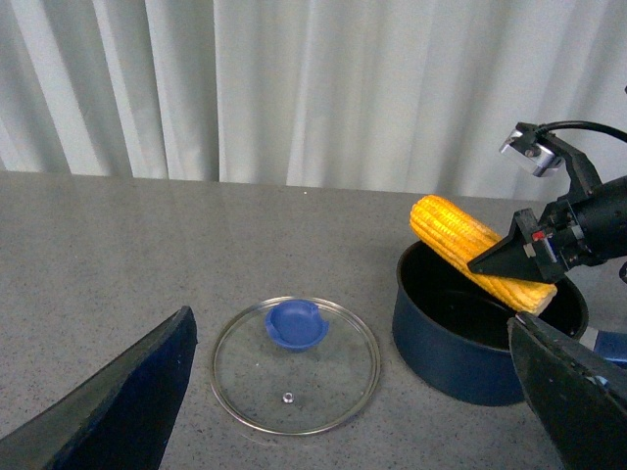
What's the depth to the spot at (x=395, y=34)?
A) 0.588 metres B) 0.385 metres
A
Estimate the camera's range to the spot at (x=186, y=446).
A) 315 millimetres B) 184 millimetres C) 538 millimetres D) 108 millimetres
A
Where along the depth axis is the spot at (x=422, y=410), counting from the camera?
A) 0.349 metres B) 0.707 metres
A
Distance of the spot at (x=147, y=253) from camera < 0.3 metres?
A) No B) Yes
A
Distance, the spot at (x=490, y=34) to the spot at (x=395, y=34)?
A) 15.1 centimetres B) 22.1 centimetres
A
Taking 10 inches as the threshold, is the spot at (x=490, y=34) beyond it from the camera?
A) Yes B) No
A
